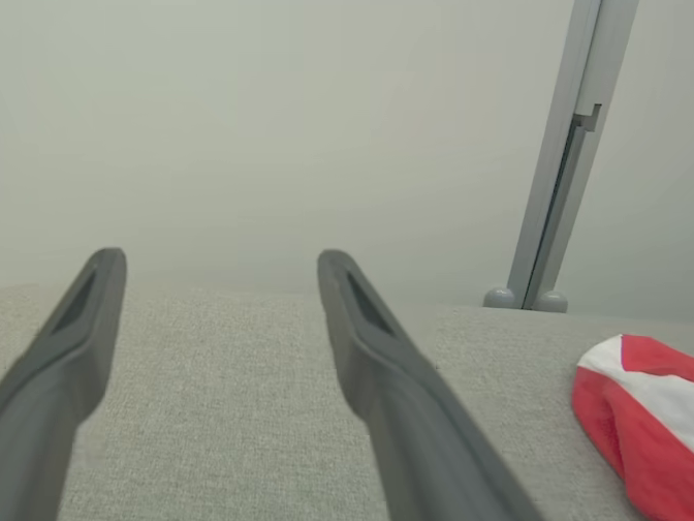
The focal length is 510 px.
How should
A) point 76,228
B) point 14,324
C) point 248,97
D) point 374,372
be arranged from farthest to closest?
point 76,228 > point 248,97 > point 14,324 > point 374,372

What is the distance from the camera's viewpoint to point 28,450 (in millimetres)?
59

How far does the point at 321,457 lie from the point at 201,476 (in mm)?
66

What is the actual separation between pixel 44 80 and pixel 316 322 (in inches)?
20.53

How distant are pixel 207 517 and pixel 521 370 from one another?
0.782 ft

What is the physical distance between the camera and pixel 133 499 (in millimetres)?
244

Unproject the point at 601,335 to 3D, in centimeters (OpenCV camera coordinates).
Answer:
(19.9, 5.9, 45.5)

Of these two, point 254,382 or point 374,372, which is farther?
point 254,382

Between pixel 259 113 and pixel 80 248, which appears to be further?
pixel 80 248

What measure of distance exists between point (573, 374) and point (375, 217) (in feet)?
1.258

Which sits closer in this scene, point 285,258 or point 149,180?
point 149,180

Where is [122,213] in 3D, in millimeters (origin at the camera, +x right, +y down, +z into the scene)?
(-330, -69, 707)

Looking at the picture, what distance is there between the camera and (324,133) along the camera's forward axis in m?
0.672

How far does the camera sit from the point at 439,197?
720mm

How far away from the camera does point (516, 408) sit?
1.127 feet

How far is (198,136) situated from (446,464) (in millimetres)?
662

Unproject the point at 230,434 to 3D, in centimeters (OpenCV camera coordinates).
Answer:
(-6.6, 10.1, 29.1)

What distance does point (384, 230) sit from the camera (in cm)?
73.6

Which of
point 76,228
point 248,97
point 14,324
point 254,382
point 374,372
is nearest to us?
point 374,372

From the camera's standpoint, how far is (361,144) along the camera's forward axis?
682 millimetres

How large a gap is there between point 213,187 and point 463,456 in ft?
2.205

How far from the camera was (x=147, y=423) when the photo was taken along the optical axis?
289 millimetres

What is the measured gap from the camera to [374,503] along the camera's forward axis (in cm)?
26.4
